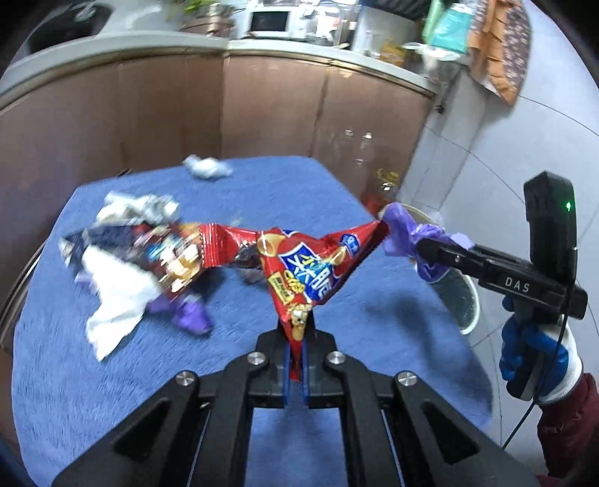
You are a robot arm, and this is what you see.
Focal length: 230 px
Which has more distance from the camera: pixel [223, 363] or pixel [448, 87]?
pixel [448, 87]
Estimate depth: pixel [431, 262].
16.0 cm
How do pixel [192, 341] and pixel [161, 79] compare, which is closer to the camera?
pixel [192, 341]
What's the camera's distance to pixel [171, 336]?
18.3 cm
What distance separates pixel [495, 245] from the camera?
46.5 cm
